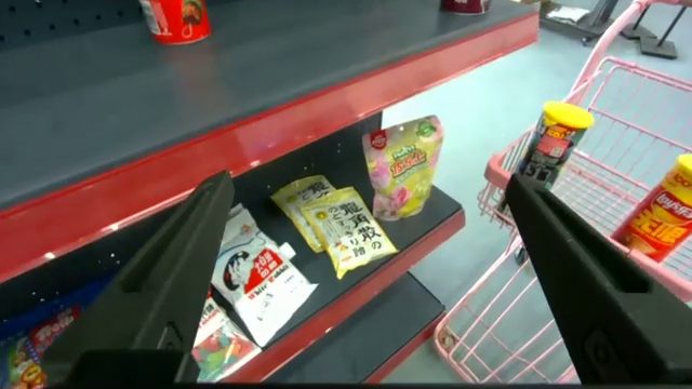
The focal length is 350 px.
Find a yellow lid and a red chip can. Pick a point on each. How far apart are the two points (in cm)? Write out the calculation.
Yellow lid: at (570, 115), depth ≈ 50.1 cm
Red chip can: at (176, 17), depth ≈ 37.6 cm
Difference in the image plane ≈ 51.1 cm
Depth difference = 50.1 - 37.6 = 12.5 cm
Total distance = √(difference in the image plane² + depth difference²) = √(51.1² + 12.5²) = 52.6 cm
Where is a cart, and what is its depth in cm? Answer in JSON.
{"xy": [498, 340], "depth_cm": 103.0}
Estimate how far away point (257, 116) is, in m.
0.291
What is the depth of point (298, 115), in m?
0.309
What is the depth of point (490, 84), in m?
2.291
